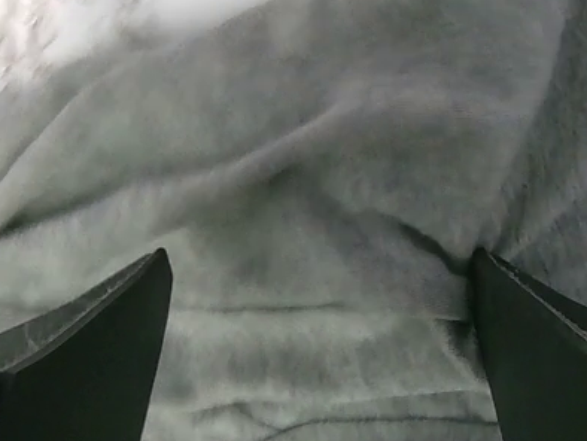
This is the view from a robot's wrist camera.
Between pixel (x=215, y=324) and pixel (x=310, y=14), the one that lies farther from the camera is pixel (x=215, y=324).
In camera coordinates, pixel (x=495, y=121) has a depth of 12.5 cm.
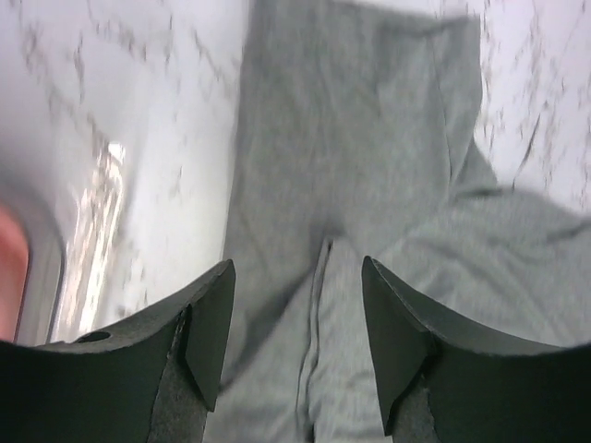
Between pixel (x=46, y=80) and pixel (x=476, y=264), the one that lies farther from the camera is pixel (x=476, y=264).
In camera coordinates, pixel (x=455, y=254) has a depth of 32.9 cm.
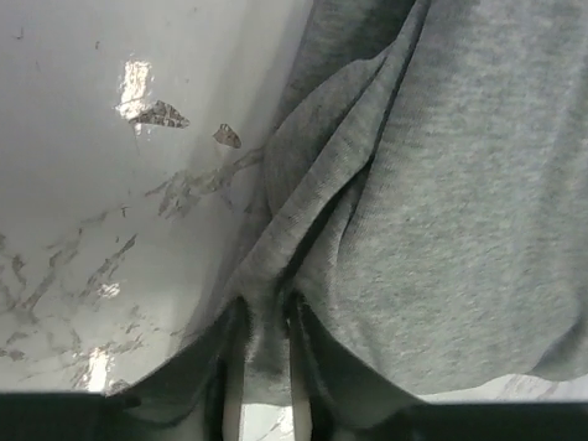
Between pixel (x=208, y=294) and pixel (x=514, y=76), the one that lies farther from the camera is pixel (x=208, y=294).
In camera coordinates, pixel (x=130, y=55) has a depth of 11.3 cm.
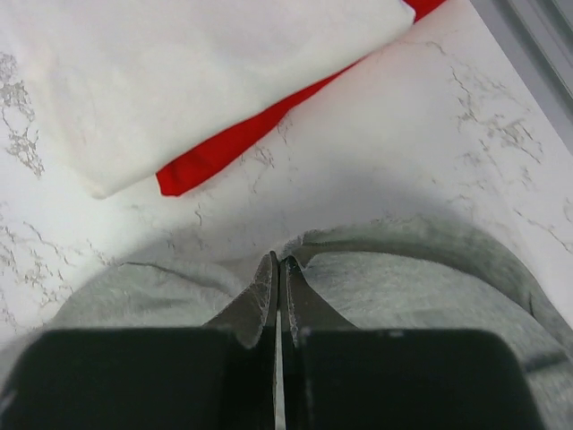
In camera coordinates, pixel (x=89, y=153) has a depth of 25.6 cm.
